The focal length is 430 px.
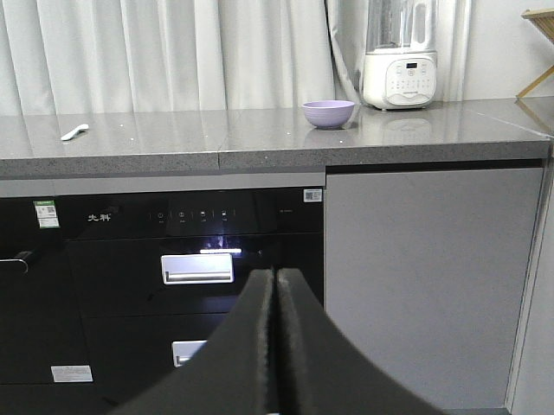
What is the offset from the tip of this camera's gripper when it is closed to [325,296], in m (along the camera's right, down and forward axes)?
(0.118, 0.213, 0.920)

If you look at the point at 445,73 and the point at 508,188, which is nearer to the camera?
the point at 508,188

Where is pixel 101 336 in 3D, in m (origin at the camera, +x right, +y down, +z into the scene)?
(-0.433, 0.353, 1.087)

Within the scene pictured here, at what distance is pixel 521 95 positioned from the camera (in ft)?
4.82

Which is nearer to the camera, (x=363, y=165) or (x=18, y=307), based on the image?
(x=363, y=165)

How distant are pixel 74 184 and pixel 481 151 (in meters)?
0.86

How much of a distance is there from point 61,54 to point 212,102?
0.52 metres

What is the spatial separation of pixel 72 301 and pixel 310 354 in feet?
3.66

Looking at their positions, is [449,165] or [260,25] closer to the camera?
[449,165]

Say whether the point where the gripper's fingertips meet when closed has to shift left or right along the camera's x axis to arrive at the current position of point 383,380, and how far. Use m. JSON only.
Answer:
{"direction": "right", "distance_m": 0.017}

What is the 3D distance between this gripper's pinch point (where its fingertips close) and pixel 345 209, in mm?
856

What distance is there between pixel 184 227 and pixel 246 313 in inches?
36.08

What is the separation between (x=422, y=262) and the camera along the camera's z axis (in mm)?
1003

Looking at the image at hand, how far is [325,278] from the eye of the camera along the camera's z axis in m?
1.02

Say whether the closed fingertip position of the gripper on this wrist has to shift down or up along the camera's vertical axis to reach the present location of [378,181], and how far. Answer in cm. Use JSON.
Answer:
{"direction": "up", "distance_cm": 5.7}

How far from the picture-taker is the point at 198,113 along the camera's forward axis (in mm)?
1447

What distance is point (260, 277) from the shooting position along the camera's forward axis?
11.1cm

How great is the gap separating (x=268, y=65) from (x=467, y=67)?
663 mm

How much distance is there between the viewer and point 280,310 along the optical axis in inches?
3.88

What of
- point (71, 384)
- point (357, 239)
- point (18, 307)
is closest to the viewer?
point (357, 239)

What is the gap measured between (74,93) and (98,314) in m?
0.83

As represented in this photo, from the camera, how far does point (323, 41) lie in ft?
4.74

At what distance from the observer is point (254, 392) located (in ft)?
0.21

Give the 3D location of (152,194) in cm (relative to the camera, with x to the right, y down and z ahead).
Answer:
(-27.2, 0.1, 95.7)

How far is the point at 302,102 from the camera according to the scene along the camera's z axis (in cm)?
152.4

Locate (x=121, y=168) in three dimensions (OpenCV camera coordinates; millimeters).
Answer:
(-327, -56, 921)

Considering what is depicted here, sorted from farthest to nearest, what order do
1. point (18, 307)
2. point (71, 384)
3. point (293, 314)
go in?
point (71, 384)
point (18, 307)
point (293, 314)
